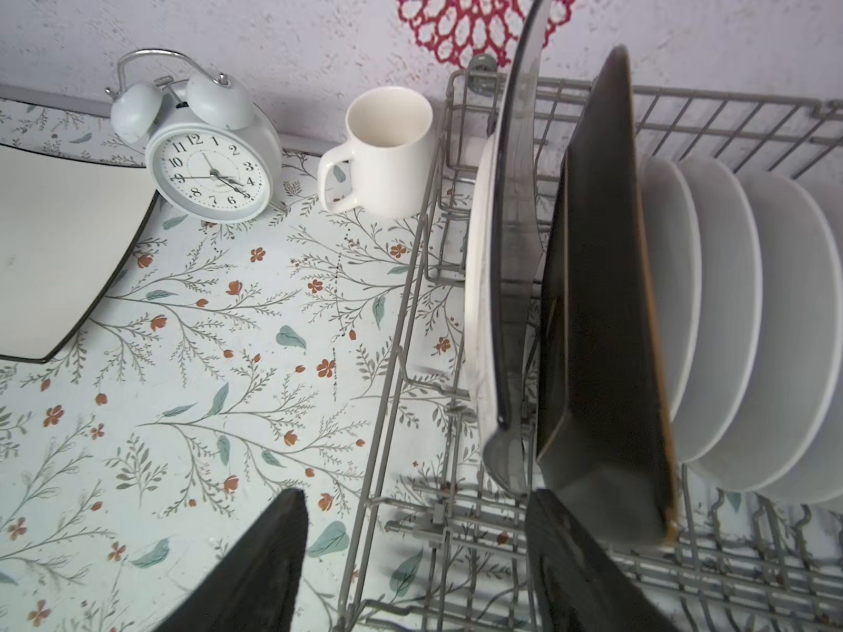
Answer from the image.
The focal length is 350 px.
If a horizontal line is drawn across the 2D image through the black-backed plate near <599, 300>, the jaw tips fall below it.
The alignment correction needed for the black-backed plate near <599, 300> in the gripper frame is 0.07 m right and 0.03 m up.
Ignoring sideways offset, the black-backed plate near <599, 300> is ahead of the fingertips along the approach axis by 0.06 m.
